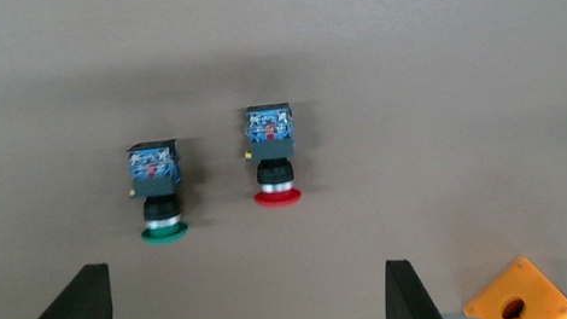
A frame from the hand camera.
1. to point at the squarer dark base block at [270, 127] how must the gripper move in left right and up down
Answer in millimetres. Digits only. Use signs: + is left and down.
[-6, -15]
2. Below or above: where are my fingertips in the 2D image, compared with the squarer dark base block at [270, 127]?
below
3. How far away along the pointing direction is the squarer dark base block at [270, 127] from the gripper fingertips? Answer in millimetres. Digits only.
201
